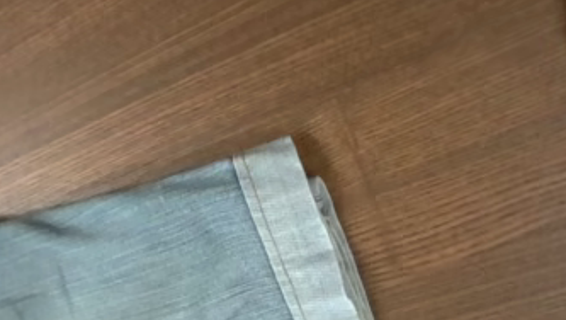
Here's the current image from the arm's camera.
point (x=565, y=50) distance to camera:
28.5cm.
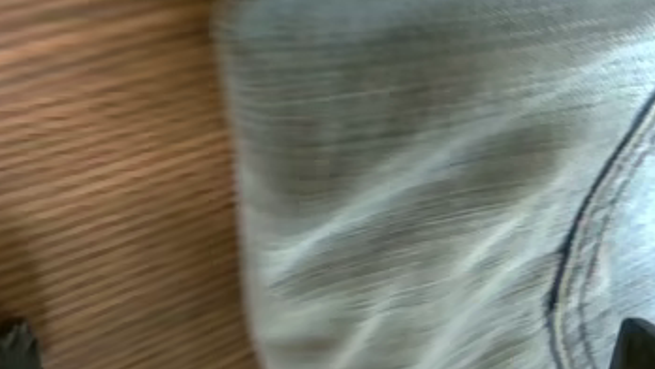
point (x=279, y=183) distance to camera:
11.4cm.
